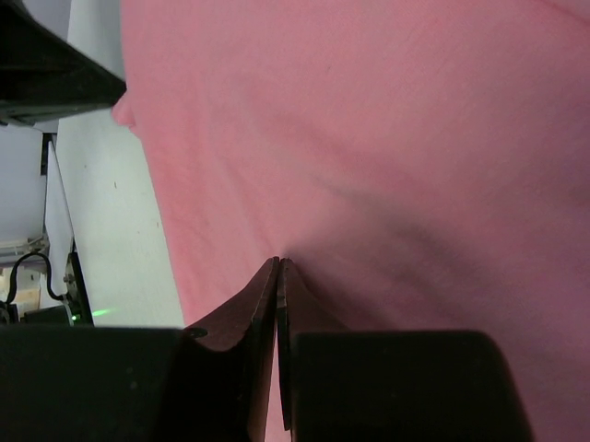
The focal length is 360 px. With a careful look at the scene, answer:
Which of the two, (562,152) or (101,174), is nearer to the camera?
(562,152)

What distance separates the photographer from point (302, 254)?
13.8 cm

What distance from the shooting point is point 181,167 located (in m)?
0.203

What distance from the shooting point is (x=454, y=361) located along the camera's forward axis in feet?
0.103

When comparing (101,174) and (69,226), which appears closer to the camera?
(101,174)

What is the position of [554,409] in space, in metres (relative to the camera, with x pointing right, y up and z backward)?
(0.058, -0.041, -0.080)

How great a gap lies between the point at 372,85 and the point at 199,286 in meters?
0.142

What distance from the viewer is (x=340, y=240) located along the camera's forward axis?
0.123 meters

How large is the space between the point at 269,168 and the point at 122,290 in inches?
10.33

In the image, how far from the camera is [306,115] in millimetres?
130

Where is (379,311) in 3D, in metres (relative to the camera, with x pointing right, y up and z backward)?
(0.026, -0.027, -0.114)

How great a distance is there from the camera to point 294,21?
13.0cm

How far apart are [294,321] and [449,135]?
6.1 centimetres

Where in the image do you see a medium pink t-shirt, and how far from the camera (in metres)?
(387, 120), 0.105 metres

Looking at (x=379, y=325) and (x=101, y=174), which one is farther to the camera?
(x=101, y=174)

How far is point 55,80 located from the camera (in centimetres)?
22.8

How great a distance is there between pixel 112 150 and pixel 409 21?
30.6cm

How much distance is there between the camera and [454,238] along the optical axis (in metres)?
0.093
